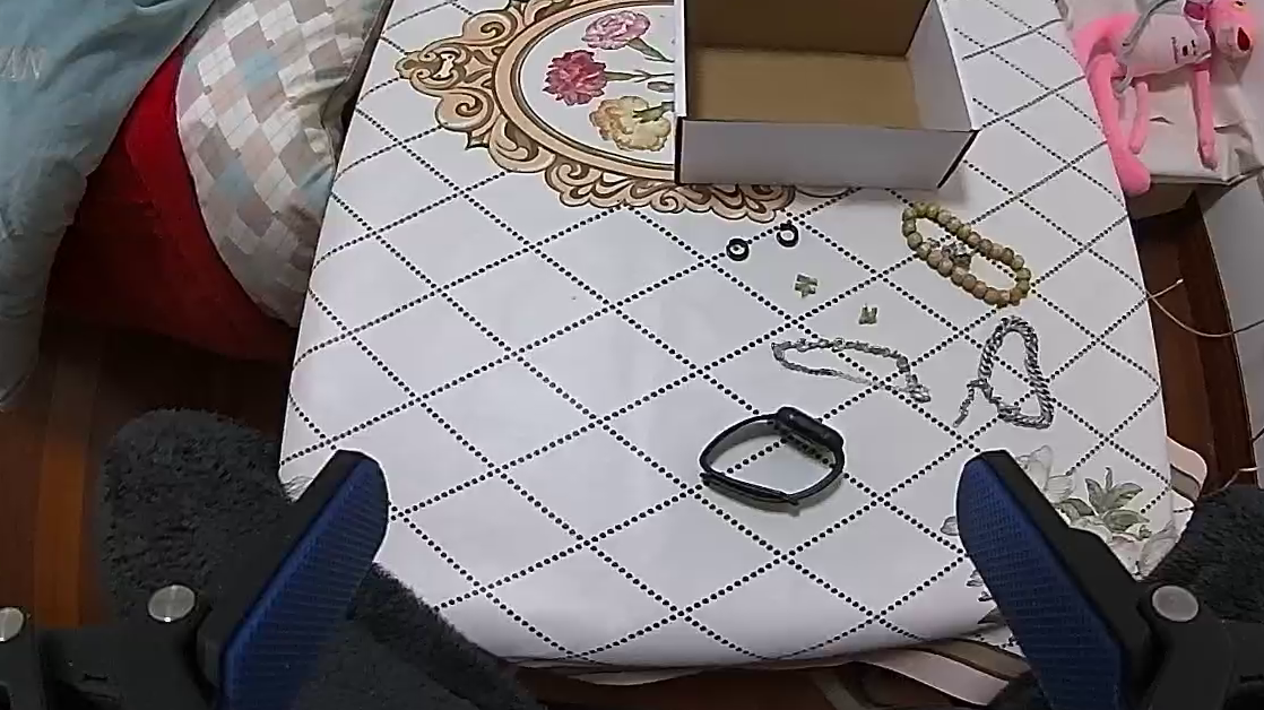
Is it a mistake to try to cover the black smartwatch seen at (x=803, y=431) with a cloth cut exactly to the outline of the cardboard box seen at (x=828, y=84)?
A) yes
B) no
B) no
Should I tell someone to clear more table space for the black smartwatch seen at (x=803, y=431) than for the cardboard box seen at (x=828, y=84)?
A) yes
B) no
B) no
